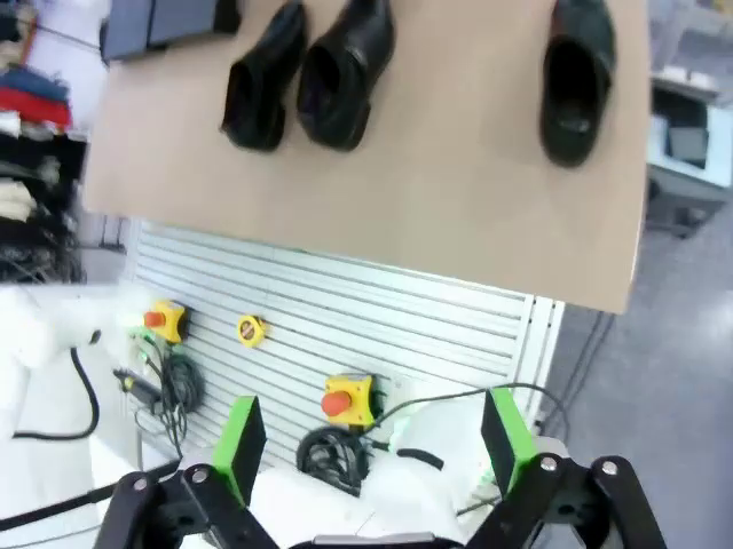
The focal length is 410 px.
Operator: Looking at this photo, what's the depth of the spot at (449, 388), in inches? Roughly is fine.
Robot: It's about 26 inches away.
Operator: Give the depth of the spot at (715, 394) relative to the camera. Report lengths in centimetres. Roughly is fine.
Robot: Somewhere near 103 centimetres.
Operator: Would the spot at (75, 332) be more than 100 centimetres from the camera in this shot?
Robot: No
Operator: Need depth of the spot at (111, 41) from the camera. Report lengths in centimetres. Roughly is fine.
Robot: Somewhere near 75 centimetres.
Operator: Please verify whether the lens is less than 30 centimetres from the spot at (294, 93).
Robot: No
